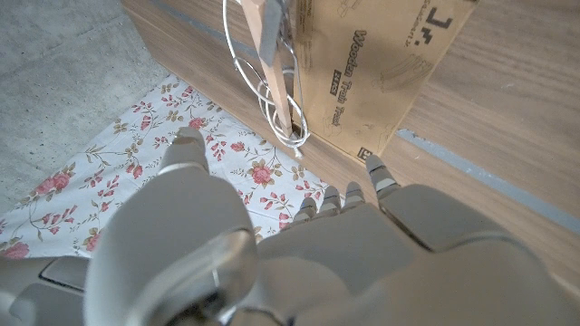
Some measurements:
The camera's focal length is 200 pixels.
**Question:** How far into the scene is point (327,43), counting from the camera? (Unit: mm)
**Answer:** 212 millimetres

**Question:** From where the camera stands, is the package at pixel (381,62) or point (364,174) closer?
**Answer:** The package at pixel (381,62)

**Question:** What's the camera's distance to point (432,186)? (Unit: mm)
**Answer:** 329 millimetres

**Question:** How far away from the viewer does point (507,171) sit? (Unit: mm)
**Answer:** 244 millimetres

**Question:** camera to point (219,167) distance pls
(Unit: mm)
**Answer:** 605 millimetres

